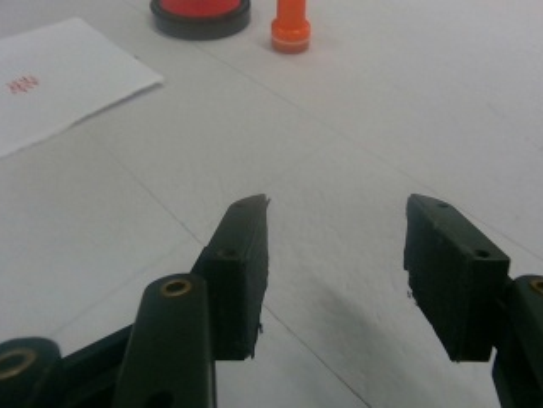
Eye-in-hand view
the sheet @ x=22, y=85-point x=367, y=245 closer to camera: point x=367, y=245
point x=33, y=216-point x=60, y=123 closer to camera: point x=33, y=216
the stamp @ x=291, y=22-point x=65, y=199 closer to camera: point x=65, y=199
